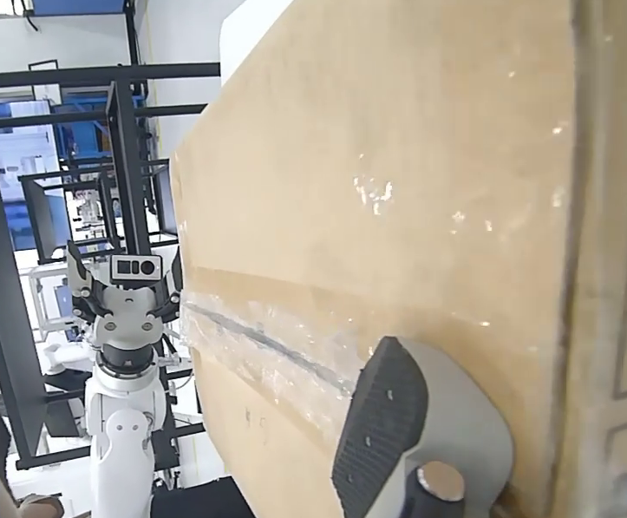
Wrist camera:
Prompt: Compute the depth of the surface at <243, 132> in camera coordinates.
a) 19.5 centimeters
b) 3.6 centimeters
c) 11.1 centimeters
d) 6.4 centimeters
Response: a)

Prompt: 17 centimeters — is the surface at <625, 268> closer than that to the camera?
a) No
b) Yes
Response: b)

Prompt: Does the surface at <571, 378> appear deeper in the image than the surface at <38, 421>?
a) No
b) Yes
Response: a)

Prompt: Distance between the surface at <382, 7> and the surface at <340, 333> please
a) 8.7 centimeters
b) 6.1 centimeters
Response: a)

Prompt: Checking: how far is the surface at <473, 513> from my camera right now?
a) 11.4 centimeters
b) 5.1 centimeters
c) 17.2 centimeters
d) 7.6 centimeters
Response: d)

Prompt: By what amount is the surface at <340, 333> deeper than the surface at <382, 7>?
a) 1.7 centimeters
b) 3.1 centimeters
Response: b)

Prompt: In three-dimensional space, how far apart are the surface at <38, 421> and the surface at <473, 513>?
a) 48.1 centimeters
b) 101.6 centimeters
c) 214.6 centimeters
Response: b)

